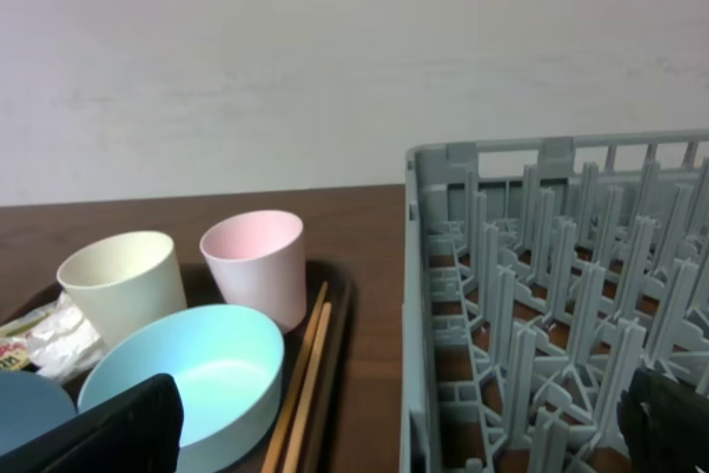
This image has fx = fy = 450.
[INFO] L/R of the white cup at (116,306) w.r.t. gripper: Left
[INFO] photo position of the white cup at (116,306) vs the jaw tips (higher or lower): Higher
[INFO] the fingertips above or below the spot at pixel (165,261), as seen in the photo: Below
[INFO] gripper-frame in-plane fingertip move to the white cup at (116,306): Left by 19.1 centimetres and down by 9.2 centimetres
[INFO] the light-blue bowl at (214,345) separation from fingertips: 27.8 centimetres
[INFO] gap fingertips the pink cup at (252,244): 30.8 centimetres
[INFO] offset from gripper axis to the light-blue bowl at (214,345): Left by 13.6 centimetres and down by 13.5 centimetres
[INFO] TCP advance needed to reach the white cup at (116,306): 18.7 centimetres
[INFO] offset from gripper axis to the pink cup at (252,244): Left by 12.1 centimetres and down by 8.3 centimetres
